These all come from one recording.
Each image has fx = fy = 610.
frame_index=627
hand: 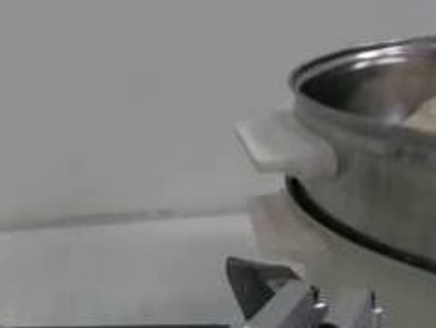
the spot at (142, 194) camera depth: 74.7 centimeters
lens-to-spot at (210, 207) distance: 76.5 centimeters
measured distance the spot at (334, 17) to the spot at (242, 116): 14.9 centimeters
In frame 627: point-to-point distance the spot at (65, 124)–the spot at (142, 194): 12.8 centimeters
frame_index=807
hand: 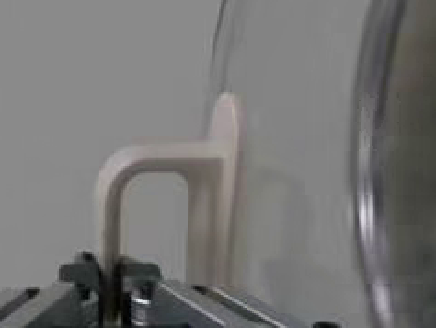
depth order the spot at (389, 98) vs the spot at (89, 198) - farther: the spot at (89, 198)
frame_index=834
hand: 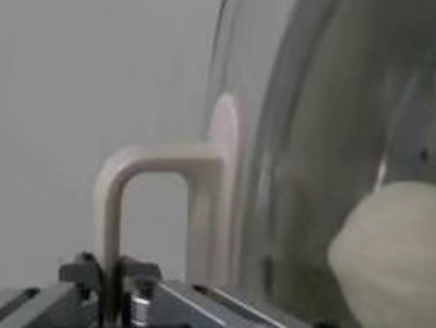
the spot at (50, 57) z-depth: 49.7 centimeters
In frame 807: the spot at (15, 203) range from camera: 50.6 centimeters
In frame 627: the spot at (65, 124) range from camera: 70.4 centimeters
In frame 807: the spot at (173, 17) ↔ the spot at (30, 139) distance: 16.1 centimeters
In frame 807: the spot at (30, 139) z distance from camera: 50.3 centimeters
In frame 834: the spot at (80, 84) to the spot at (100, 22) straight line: 5.4 centimeters
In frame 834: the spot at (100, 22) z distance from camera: 50.4 centimeters
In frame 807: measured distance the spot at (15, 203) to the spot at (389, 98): 30.8 centimeters
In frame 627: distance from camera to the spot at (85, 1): 66.3 centimeters
